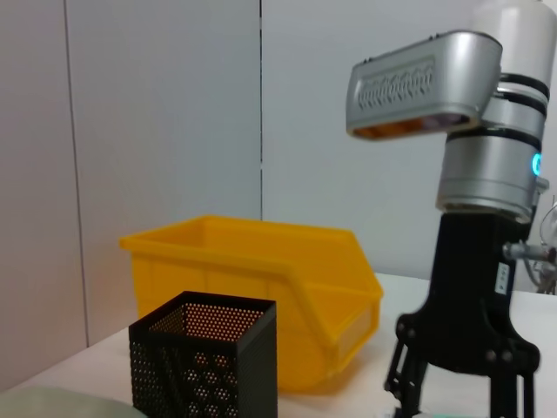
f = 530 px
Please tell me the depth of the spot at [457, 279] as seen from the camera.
It's roughly 30.4cm from the lens.
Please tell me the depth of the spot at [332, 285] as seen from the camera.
It's roughly 55.8cm from the lens.
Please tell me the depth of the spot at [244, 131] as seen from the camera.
It's roughly 83.4cm from the lens.
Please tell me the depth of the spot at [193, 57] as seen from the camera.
It's roughly 69.3cm from the lens.
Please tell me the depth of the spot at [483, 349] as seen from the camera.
It's roughly 29.1cm from the lens.
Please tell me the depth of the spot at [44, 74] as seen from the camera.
It's roughly 48.1cm from the lens.
